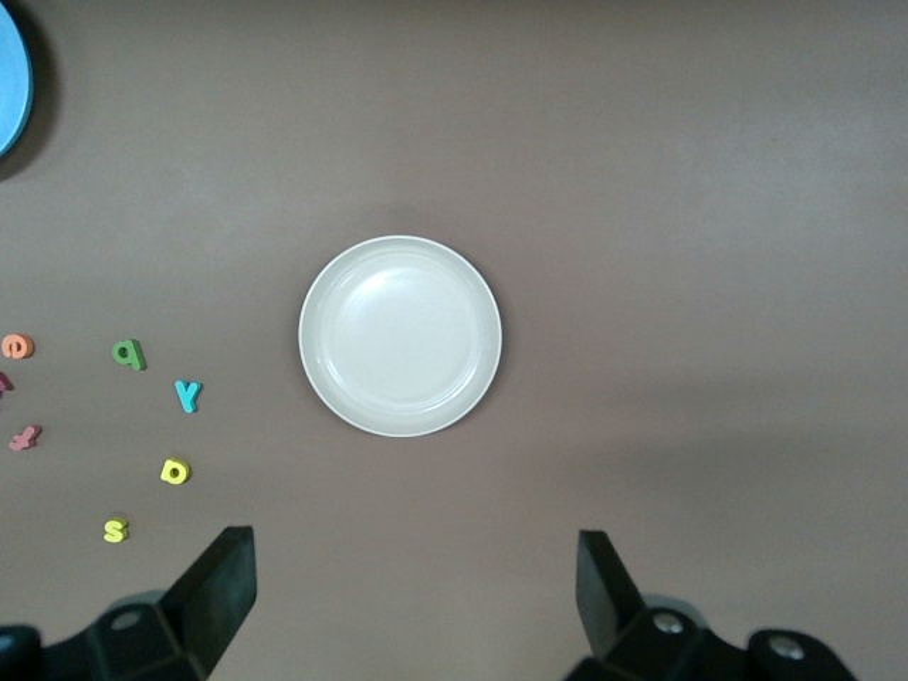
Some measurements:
Q1. In this wrist-cam shot, is the beige plate near (400, 334) on the left or the right side of the fingers?
A1. left

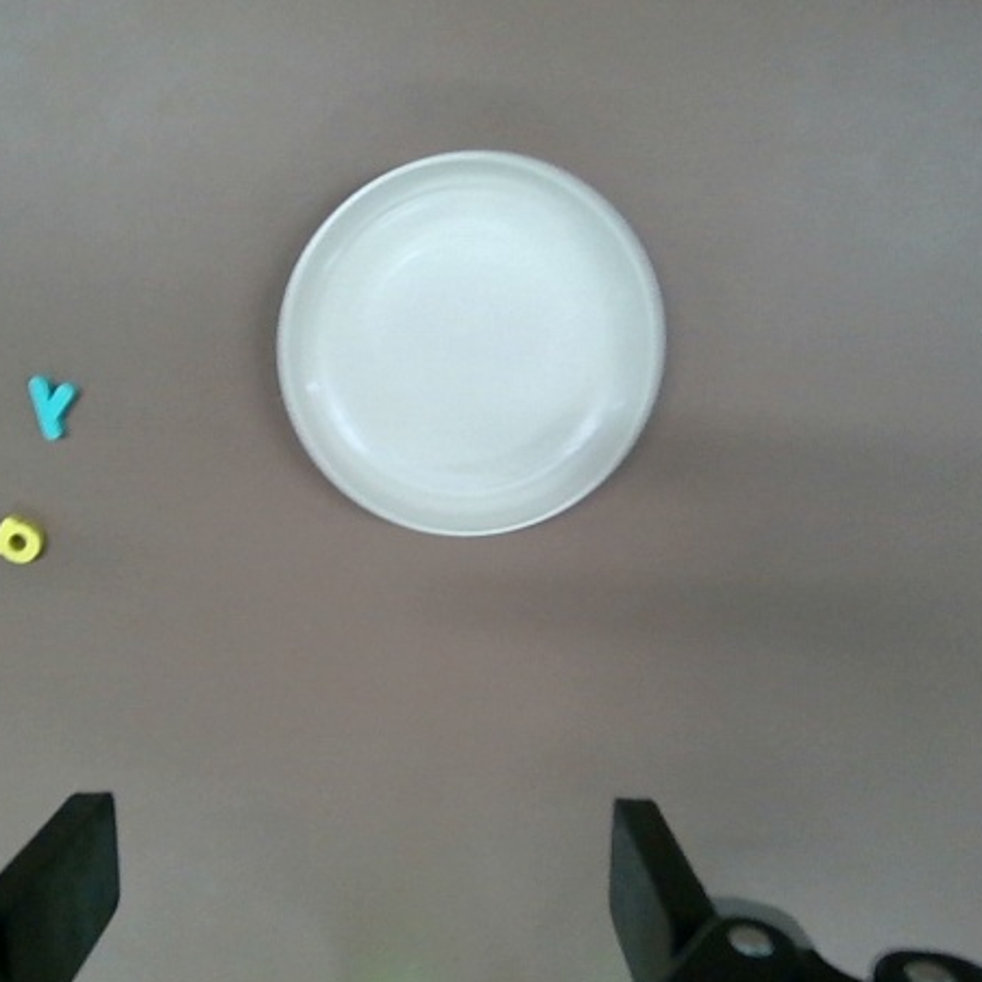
Q2. In this wrist-cam shot, is the beige plate near (469, 345) on the left or the right side of the fingers?
A2. right

